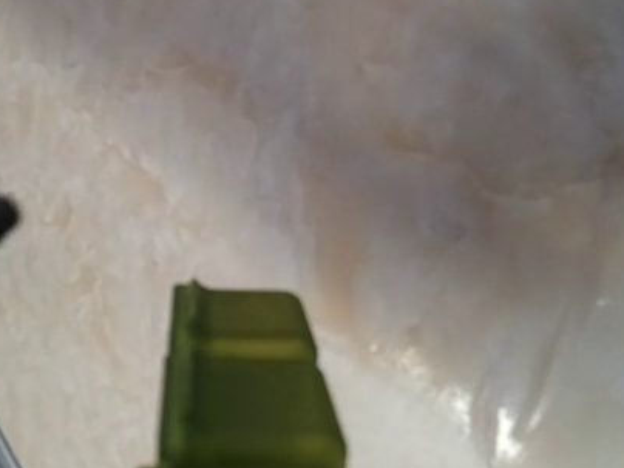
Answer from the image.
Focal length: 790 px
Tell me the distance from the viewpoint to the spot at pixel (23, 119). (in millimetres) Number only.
387
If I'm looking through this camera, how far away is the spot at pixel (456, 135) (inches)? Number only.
7.9
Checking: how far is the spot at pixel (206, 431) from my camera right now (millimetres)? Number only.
94
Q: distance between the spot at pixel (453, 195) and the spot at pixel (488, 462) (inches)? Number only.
2.7
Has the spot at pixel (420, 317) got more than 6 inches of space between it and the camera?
Yep.
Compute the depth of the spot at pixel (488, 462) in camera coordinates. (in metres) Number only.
0.192
